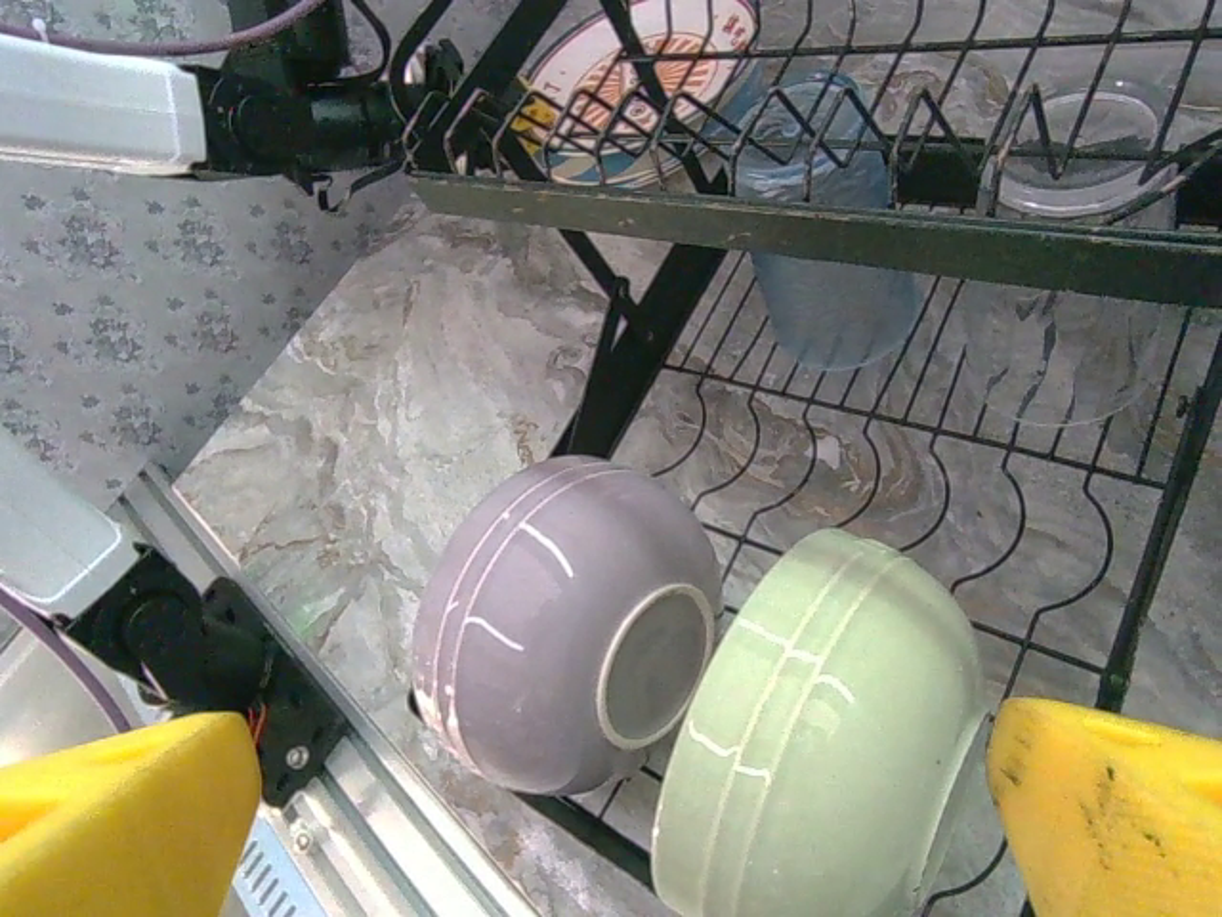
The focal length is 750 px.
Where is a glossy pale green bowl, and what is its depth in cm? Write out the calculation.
Position in the image: (812, 784)
Edge pixels: (696, 701), (959, 789)
Size in pixels = √((959 - 696)² + (789 - 701)²) = 277 px
Real size ≈ 8.5 cm
Distance = focal length × real size / size in pixels = 750 × 8.5 / 277 = 23.0 cm
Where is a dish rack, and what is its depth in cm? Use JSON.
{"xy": [1045, 526], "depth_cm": 36.3}
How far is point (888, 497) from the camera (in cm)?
40.3
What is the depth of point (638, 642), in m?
0.299
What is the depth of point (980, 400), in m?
0.405
